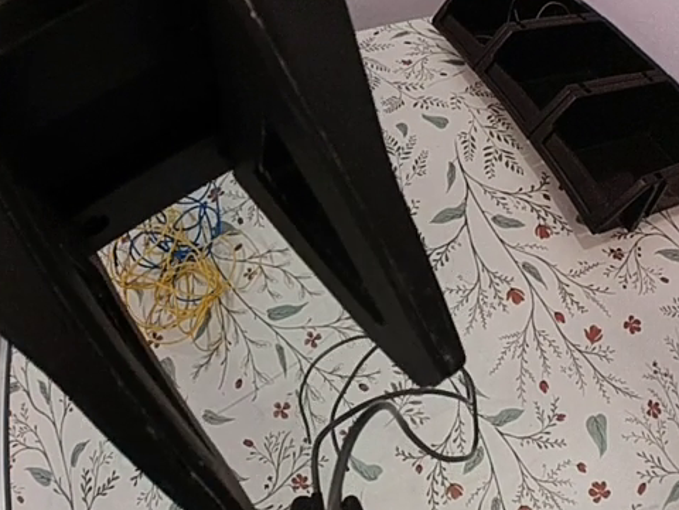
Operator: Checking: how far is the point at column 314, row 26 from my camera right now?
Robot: approximately 0.072 m
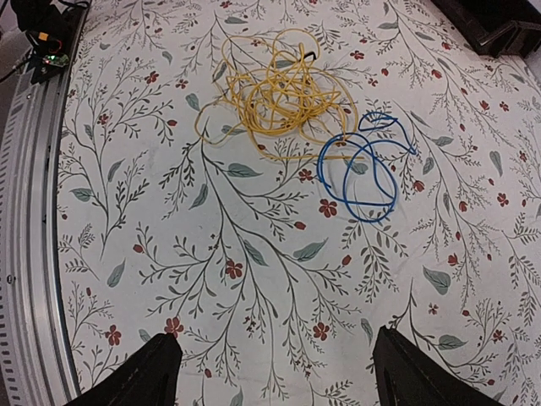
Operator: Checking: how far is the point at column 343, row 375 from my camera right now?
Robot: approximately 0.202 m
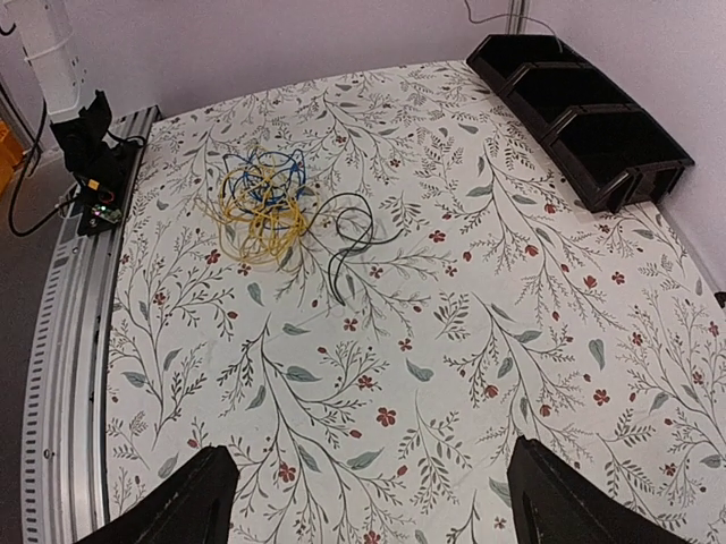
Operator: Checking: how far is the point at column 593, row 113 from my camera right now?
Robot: approximately 0.413 m
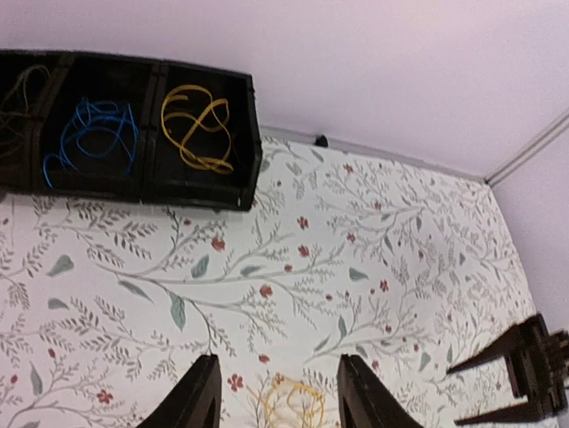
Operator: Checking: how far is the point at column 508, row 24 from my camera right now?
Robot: approximately 0.332 m
